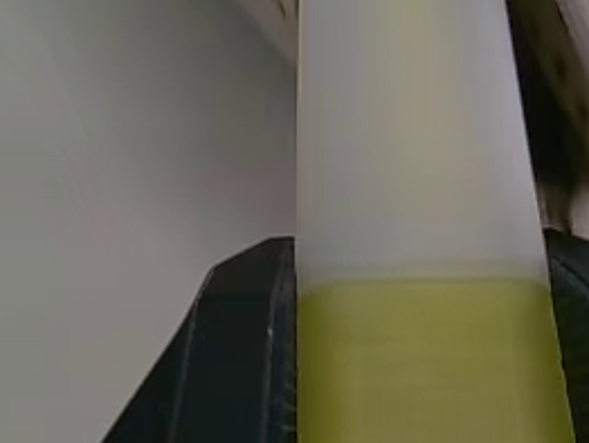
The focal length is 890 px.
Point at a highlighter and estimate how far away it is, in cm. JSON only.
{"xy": [423, 441], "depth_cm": 7.4}
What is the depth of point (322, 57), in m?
0.098
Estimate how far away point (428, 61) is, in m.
0.096
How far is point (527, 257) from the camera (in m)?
0.084
